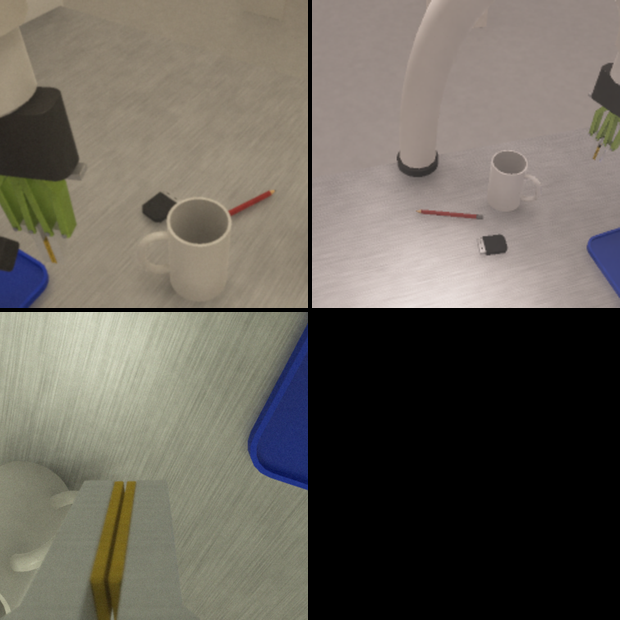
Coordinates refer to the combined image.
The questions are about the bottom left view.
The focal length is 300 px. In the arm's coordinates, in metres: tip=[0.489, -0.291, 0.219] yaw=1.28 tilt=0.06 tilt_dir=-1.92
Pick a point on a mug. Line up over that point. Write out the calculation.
Mug: at (7, 533)
Spot straight below the gripper: (160, 377)
Error right in the image ≈ -0.088 m
Error up in the image ≈ -0.076 m
Image right, in the arm's axes = (cos(yaw), sin(yaw)) = (cos(1.28), sin(1.28)) = (0.287, 0.958)
Image up, in the arm's axes = (-sin(yaw), cos(yaw)) = (-0.958, 0.287)
Move = error right × image right + error up × image up = -0.088 × (0.287, 0.958) + (-0.076) × (-0.958, 0.287) = (0.048, -0.106) m
New position = tip + move = (0.489, -0.291) + (0.048, -0.106) = (0.537, -0.397) m
Length of the move = √(0.048² + (-0.106)²) = 0.116 m
Lined up before moving (within 0.02 m)? 0.116 ≥ 0.02, so no
